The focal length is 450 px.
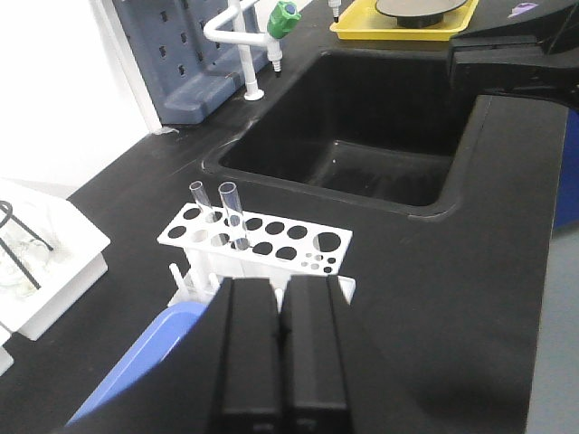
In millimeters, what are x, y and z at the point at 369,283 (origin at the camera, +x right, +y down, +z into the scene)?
(113, 108, 549)

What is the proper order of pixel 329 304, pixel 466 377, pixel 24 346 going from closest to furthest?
pixel 329 304 < pixel 466 377 < pixel 24 346

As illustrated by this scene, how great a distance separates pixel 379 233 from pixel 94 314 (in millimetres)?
394

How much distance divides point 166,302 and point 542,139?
24.42 inches

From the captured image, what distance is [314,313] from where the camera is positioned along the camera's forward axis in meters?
0.100

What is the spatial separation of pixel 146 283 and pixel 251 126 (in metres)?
0.413

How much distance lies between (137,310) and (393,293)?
0.325 metres

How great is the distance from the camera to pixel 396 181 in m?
1.042

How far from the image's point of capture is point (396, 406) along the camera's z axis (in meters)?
0.073

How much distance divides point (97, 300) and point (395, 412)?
60.2 cm

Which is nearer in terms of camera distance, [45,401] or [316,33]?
[45,401]

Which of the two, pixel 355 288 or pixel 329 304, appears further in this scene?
pixel 355 288

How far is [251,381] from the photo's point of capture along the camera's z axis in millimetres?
81

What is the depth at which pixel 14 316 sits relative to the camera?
51.8cm

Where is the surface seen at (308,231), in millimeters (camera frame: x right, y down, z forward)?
(35, 40, 500)

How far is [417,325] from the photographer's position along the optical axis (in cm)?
49.4

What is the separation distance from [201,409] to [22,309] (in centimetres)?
54.8

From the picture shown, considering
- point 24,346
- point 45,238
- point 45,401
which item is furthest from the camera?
point 45,238

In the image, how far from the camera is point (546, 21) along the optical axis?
249mm

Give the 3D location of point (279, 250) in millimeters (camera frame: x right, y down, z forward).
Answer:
(1, 59, 489)

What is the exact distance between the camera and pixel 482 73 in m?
0.259

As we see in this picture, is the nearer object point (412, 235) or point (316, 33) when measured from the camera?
point (412, 235)

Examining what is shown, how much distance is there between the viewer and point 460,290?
0.519 meters
